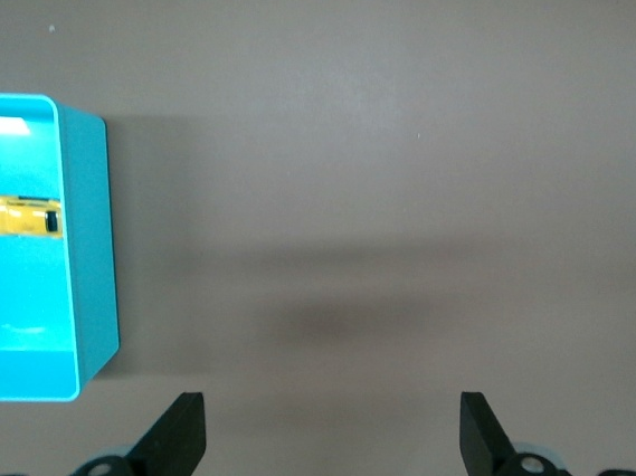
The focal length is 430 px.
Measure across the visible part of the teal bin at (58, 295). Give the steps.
Actual size: about 31.2 cm
Edge pixels: (59, 104), (59, 400)
Size in pixels = 400 - 104 = 296 px
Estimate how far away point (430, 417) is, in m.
0.584
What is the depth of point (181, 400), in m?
0.143
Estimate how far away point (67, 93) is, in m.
0.495
